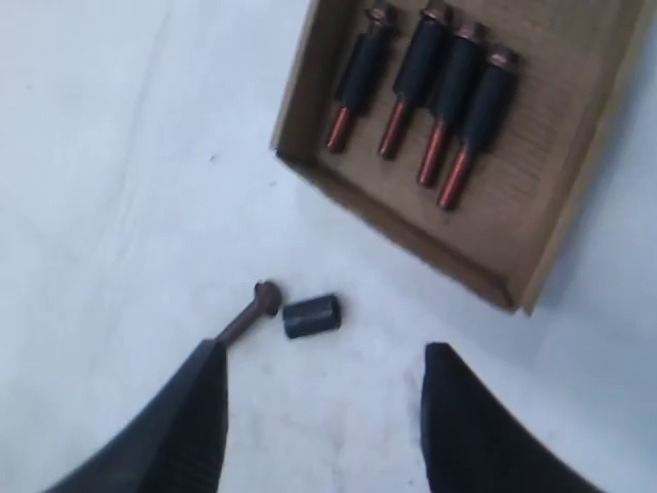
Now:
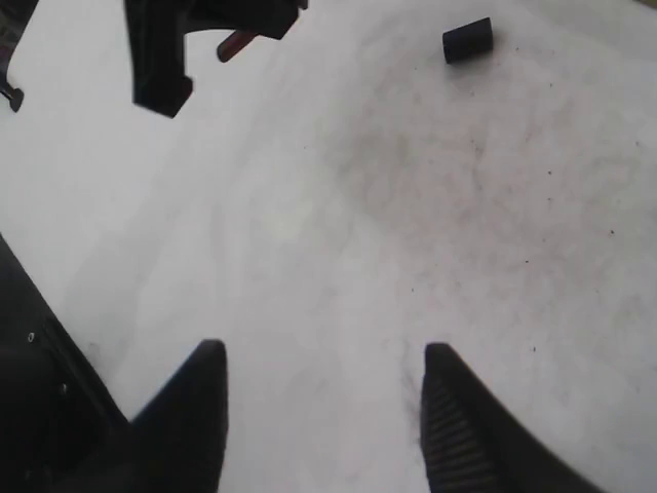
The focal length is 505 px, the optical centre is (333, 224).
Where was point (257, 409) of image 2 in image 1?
out of view
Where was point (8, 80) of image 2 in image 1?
out of view
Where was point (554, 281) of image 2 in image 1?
out of view
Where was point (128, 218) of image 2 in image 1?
out of view
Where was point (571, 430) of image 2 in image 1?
out of view
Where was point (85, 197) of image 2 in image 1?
out of view
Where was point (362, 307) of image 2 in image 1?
out of view
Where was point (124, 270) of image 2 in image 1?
out of view
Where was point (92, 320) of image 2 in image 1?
out of view
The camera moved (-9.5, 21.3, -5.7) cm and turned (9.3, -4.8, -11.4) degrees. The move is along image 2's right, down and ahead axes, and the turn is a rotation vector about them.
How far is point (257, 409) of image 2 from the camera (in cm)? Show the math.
In image 1: out of view, so can't triangulate
Depth ≈ 35.6 cm
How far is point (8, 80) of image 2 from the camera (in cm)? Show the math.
In image 1: out of view, so can't triangulate
Depth ≈ 58.0 cm
